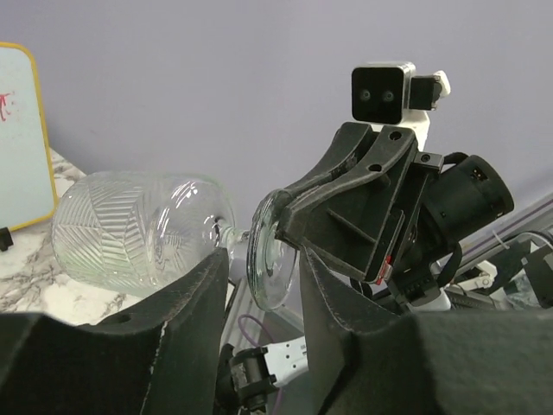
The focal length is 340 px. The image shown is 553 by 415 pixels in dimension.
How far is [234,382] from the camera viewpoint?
0.55 metres

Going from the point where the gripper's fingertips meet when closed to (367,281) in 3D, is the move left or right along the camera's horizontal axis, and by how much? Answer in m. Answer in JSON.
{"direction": "right", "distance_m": 0.059}

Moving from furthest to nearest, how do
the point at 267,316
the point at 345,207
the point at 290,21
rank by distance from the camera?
the point at 267,316, the point at 290,21, the point at 345,207

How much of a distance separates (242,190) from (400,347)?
72.2cm

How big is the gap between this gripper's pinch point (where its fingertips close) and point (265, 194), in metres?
0.60

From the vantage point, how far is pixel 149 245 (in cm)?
16.4

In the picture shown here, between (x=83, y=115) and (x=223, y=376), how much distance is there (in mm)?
607

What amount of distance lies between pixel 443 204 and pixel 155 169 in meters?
0.64

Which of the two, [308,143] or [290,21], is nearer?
[290,21]

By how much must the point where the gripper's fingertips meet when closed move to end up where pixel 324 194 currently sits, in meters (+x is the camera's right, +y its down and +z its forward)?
(0.030, -0.028, 0.024)

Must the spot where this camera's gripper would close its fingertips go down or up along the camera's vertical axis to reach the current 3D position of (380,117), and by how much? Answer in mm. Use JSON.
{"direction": "up", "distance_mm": 91}

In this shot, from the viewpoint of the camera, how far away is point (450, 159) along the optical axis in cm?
30.2

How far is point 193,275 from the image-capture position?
0.11 m

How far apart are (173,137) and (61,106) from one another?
252 mm

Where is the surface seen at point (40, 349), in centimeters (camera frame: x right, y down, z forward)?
(-2.6, 1.5, 3.6)

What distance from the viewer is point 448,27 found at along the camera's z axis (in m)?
0.53

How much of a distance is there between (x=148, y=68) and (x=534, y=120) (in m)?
0.71

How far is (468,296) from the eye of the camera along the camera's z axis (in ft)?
2.61

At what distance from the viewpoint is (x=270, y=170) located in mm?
713

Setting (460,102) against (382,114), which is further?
(460,102)

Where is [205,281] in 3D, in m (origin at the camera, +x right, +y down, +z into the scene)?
(-0.023, 0.021, 0.103)

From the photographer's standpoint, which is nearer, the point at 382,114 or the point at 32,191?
the point at 382,114

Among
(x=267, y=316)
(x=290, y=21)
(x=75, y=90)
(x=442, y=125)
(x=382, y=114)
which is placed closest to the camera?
(x=382, y=114)

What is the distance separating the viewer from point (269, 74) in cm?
61.2

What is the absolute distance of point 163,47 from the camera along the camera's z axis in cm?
62.1

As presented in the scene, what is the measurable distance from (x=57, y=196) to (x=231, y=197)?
333mm

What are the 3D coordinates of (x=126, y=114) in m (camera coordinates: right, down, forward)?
(-0.319, -0.203, 0.702)
